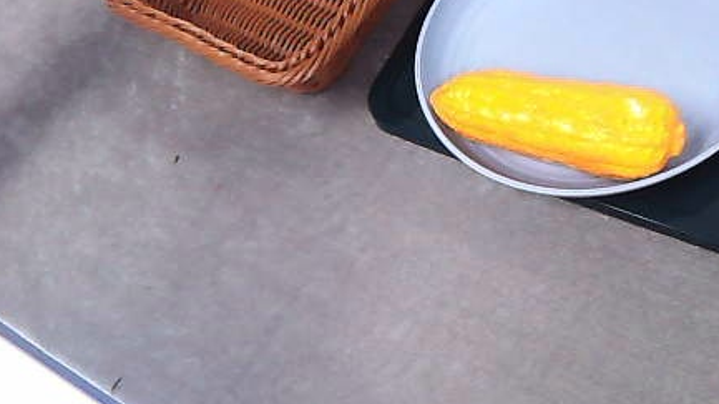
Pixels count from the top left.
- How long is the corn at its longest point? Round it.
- 5 in
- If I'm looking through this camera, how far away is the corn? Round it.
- 15 in
